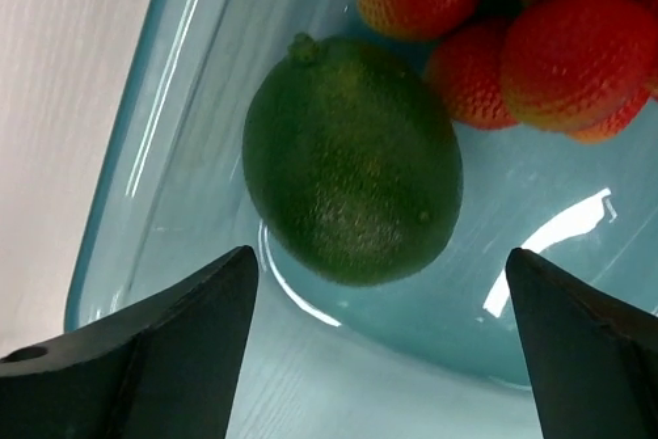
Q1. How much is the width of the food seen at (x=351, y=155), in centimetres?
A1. 7.0 cm

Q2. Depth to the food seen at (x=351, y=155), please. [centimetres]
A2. 13.6 cm

